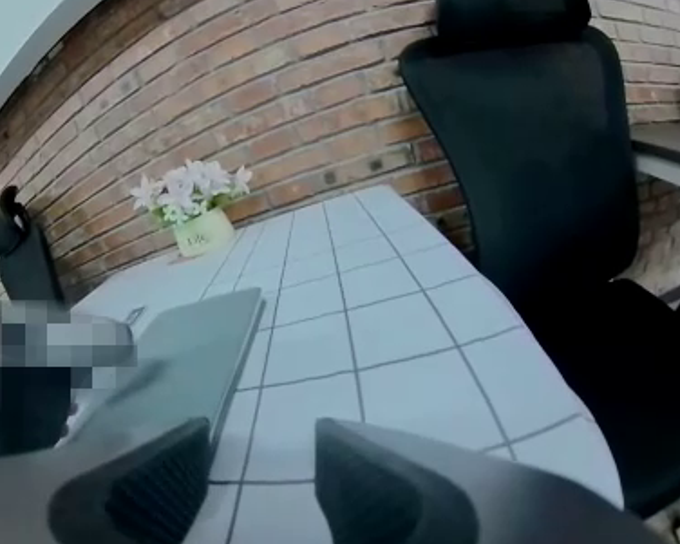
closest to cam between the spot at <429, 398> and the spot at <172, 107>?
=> the spot at <429, 398>
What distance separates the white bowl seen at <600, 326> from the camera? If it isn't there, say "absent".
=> absent
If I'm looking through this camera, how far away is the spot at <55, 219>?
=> approximately 0.58 metres
